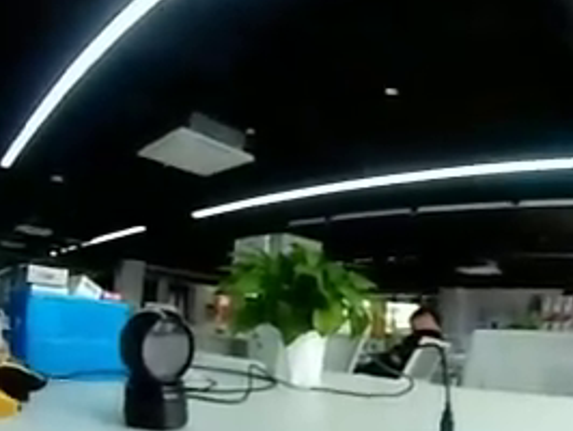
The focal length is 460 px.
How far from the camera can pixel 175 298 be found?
221.84 inches

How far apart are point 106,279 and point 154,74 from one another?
350.2 centimetres

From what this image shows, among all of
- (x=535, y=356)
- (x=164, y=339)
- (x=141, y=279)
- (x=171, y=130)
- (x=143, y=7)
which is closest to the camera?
(x=164, y=339)

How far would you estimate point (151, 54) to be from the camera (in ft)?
10.87

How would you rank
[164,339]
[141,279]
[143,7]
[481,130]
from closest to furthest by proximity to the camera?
[164,339] < [143,7] < [481,130] < [141,279]

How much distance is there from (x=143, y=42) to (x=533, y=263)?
461.0 centimetres

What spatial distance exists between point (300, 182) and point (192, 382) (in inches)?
169.46

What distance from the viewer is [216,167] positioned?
4756mm

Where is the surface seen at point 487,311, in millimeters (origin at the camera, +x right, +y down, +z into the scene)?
(2295, 1080, 4775)

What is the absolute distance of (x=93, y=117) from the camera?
424.8 centimetres

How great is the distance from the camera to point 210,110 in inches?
159.04

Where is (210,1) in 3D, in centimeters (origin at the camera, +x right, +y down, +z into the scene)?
(-58.6, -139.0, 273.4)

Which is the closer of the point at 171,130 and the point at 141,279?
the point at 171,130

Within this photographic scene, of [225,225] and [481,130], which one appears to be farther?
[225,225]

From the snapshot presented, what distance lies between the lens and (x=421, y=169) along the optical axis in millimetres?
4144

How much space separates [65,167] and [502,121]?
4945mm

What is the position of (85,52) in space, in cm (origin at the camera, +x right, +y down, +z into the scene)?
(-149.0, -117.5, 287.4)

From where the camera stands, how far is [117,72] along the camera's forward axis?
3549mm

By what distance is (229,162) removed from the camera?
461.2cm

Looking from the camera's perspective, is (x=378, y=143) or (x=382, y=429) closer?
(x=382, y=429)

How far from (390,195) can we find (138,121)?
2.82 metres

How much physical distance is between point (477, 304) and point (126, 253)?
15.247 feet

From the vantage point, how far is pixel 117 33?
2671 millimetres
